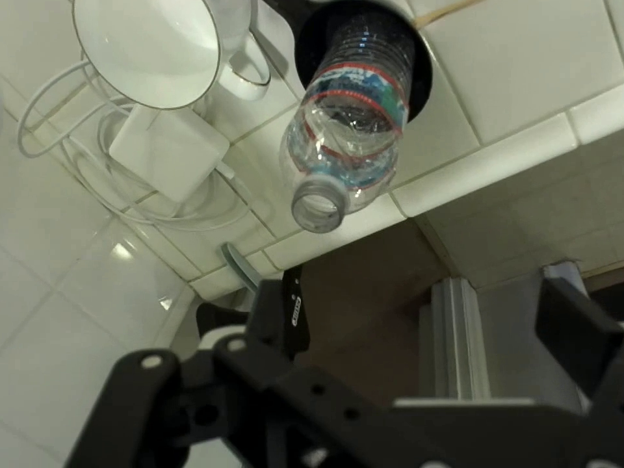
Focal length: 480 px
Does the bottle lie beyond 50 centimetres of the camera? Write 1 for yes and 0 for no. 0
